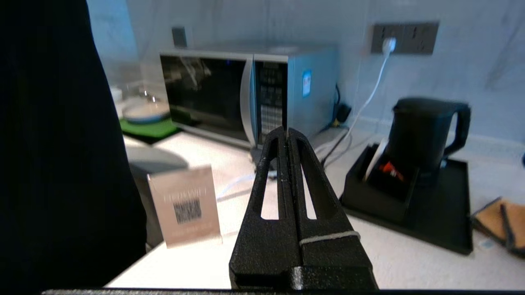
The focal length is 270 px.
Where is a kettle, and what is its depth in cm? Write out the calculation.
Location: (416, 148)
Opposite edges: (419, 180), (434, 99)
Size in the image = sqrt((434 - 419)^2 + (180 - 99)^2) = 82 px
Actual size: about 19.1 cm
Depth = focal length * actual size / size in the image = 270 * 19.1 / 82 = 62.9 cm
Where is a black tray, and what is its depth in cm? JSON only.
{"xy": [434, 221], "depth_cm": 52.1}
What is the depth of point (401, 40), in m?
0.775
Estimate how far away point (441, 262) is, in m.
0.445
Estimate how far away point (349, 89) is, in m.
0.911
